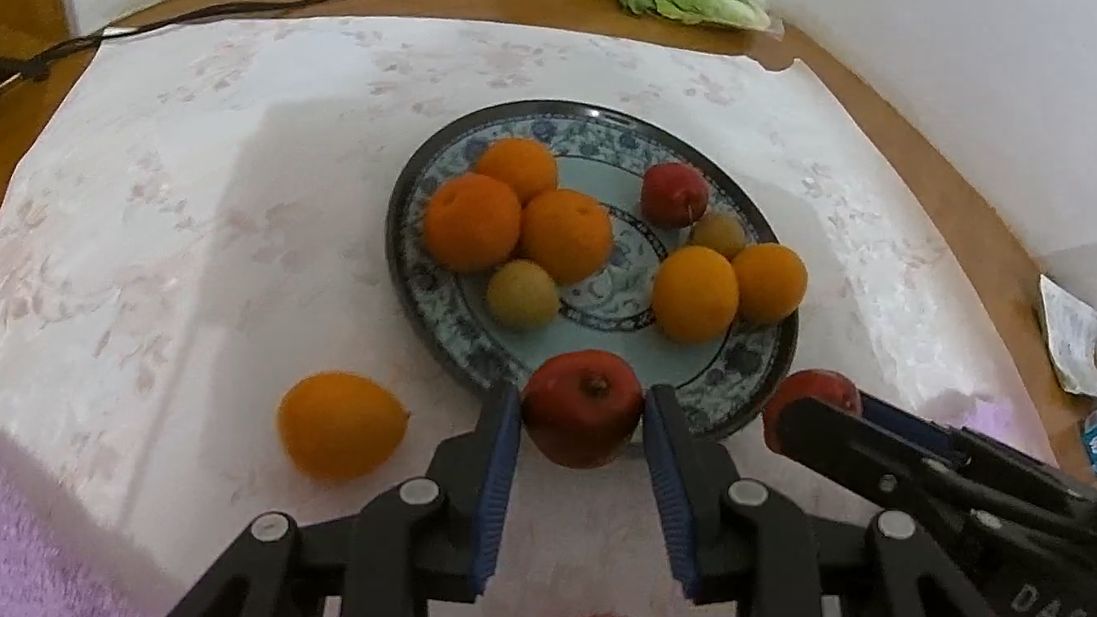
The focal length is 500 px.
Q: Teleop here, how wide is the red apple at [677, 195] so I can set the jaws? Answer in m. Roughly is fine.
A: About 0.03 m
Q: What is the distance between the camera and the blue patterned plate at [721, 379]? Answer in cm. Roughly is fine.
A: About 19 cm
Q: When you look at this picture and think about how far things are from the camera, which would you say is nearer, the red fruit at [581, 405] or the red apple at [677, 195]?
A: The red fruit
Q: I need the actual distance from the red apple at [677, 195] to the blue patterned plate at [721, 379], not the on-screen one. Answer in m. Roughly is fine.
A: About 0.08 m
